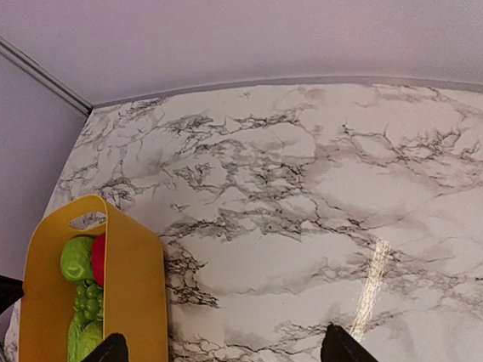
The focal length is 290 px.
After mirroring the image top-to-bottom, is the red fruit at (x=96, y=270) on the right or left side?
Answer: left
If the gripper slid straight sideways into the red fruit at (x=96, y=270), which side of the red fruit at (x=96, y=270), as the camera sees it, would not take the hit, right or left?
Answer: left
